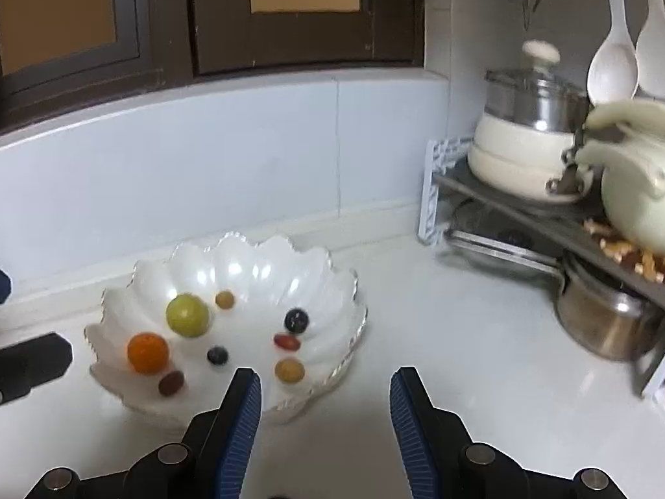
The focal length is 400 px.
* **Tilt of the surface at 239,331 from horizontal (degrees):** 2 degrees
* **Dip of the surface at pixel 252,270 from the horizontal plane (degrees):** 48 degrees
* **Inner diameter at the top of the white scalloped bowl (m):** 0.26 m
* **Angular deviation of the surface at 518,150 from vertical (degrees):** 13 degrees
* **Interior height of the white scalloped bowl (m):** 0.06 m
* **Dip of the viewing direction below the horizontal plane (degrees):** 30 degrees
